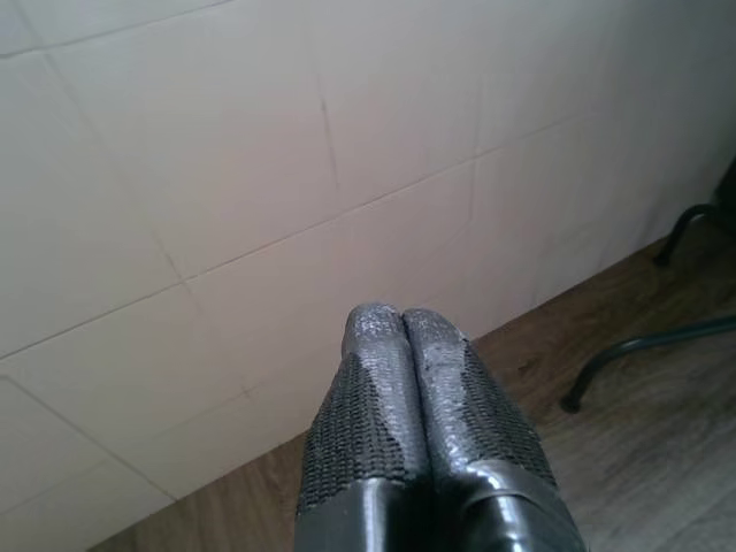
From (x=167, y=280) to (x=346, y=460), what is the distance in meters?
0.47

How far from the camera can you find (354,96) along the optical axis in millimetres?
448

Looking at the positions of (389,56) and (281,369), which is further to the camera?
(281,369)

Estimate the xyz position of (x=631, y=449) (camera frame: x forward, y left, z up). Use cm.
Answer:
(75.0, -42.1, -27.9)

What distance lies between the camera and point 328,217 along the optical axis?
530 mm

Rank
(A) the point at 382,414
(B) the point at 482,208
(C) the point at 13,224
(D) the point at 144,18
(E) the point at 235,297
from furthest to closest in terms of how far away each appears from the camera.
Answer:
(B) the point at 482,208
(E) the point at 235,297
(C) the point at 13,224
(D) the point at 144,18
(A) the point at 382,414

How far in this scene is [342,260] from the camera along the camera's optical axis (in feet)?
1.92

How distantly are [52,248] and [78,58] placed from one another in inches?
6.62

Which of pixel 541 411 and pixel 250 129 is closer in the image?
pixel 250 129

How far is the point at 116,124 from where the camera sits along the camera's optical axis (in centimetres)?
36.6

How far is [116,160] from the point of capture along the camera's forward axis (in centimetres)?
38.3

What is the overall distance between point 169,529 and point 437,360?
2.738 ft

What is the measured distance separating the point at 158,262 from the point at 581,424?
27.69 inches

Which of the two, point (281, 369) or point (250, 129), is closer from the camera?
point (250, 129)

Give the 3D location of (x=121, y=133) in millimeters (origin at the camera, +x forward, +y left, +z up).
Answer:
(372, 202, 115)

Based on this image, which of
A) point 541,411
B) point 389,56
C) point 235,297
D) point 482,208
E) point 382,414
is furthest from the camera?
point 541,411

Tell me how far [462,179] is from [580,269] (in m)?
0.47

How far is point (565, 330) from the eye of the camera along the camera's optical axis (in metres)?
0.90

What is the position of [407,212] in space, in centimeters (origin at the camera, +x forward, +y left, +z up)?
(58.6, -4.4, 8.1)

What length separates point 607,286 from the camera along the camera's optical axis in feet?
3.13

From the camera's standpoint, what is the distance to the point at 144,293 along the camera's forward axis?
1.572 feet

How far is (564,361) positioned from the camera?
85.9 centimetres

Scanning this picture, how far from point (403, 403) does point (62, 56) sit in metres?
0.38
